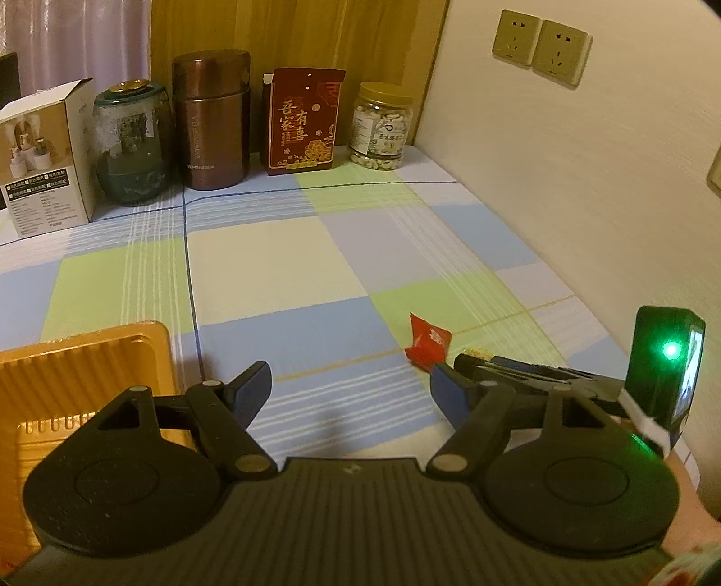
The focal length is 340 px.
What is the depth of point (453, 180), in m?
0.579
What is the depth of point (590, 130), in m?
0.326
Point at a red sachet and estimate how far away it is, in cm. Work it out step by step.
Pixel: (431, 342)
Opposite edges: (414, 364), (433, 326)
Size in the image = √((433 - 414)² + (364 - 326)²) = 42 px
Physical size ≈ 3.7 cm
Depth = focal length · physical size / size in the image = 340 · 3.7 / 42 = 30.0 cm
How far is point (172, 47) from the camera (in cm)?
35.0
